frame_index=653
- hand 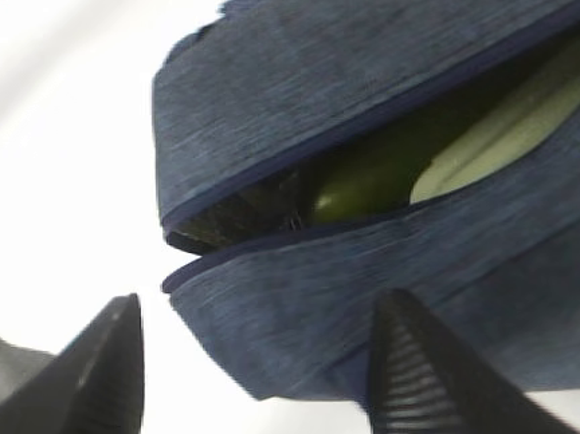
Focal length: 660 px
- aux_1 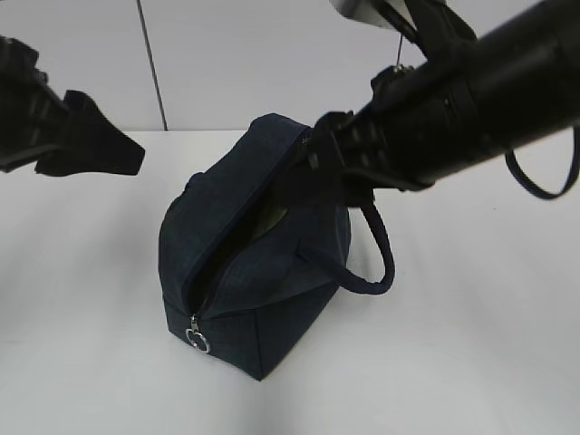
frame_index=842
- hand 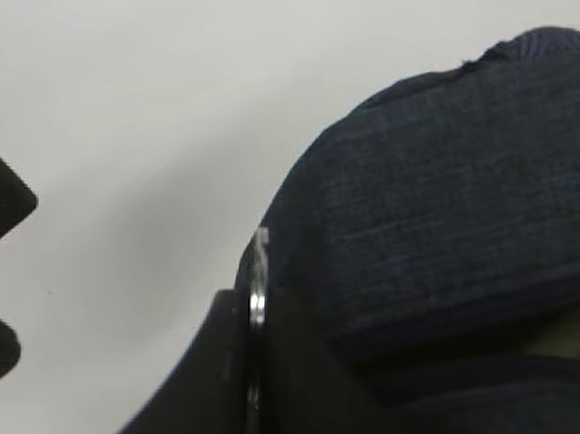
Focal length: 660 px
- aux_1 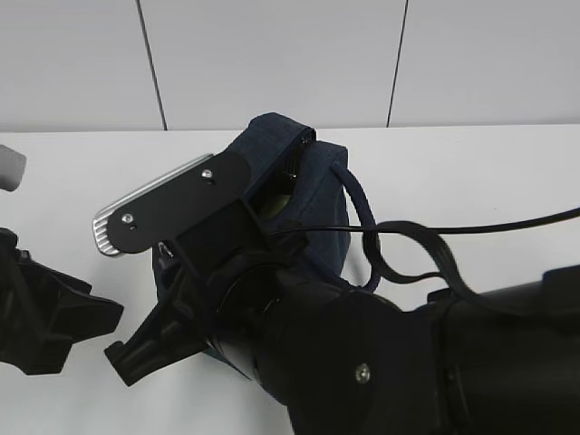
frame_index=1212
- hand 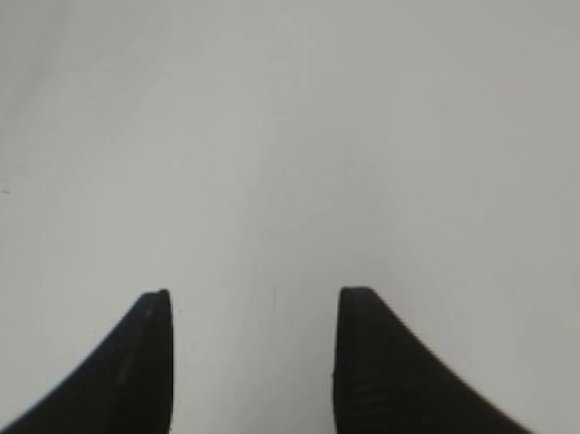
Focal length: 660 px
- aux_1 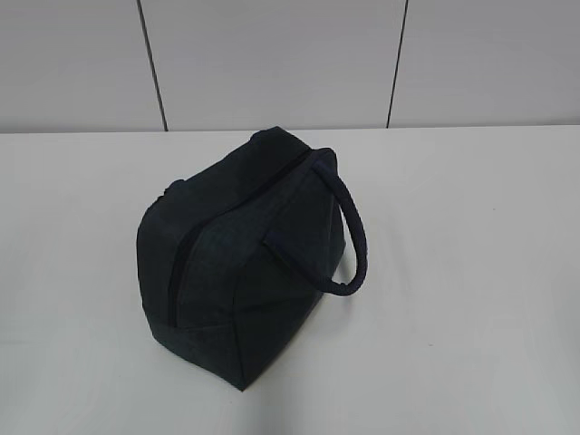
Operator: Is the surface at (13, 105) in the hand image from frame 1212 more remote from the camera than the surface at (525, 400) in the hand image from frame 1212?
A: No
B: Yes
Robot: B
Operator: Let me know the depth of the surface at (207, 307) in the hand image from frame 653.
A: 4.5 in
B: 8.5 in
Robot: B
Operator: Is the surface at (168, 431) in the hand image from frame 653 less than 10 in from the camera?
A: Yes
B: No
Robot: B
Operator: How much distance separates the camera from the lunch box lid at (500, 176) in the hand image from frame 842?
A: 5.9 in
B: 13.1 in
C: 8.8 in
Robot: A
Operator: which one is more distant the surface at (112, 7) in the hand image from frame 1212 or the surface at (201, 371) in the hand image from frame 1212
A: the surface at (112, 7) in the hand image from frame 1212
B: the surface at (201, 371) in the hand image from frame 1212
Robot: A
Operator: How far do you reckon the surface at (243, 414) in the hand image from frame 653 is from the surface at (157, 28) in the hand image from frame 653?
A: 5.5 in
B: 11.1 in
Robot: B
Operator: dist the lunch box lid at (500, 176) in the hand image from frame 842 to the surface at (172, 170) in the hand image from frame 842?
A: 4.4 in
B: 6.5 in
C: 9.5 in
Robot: C
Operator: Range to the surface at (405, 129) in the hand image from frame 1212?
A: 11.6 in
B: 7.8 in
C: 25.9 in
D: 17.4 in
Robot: D
